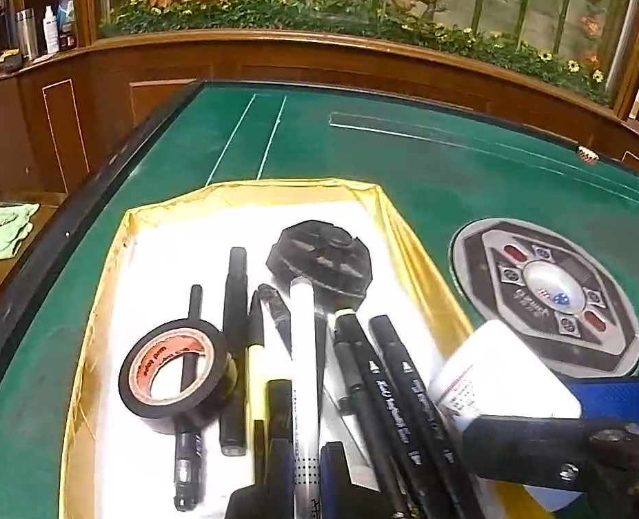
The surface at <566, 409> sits 4 inches from the camera.
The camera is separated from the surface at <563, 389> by 4 inches.
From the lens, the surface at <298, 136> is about 19 inches away.
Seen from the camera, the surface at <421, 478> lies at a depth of 7 inches.
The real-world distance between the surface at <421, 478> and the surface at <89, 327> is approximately 7 inches.
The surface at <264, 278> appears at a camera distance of 11 inches.
